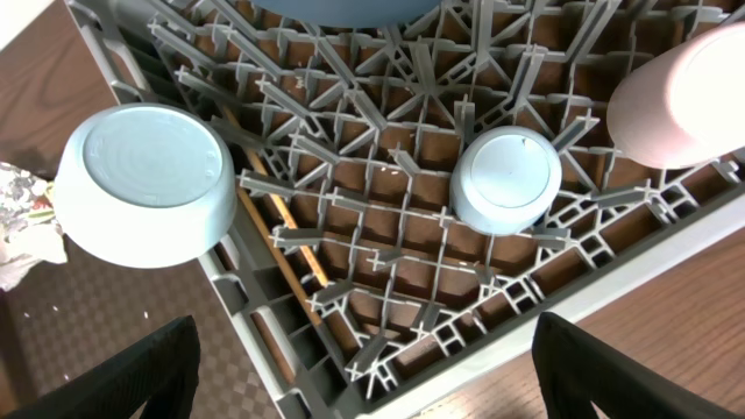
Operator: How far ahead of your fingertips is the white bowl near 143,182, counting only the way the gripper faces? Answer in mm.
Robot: 147 mm.
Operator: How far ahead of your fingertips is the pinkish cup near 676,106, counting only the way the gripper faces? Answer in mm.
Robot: 118 mm.
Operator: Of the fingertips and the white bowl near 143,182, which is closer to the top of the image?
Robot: The white bowl near 143,182 is nearer the top of the image than the fingertips.
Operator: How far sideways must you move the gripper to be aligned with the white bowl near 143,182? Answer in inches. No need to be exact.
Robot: 6 in to the left, more or less.
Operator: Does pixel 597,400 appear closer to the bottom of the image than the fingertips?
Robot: Yes.
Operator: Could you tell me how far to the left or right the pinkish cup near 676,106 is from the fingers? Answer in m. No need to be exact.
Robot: Probably 0.15 m to the right.
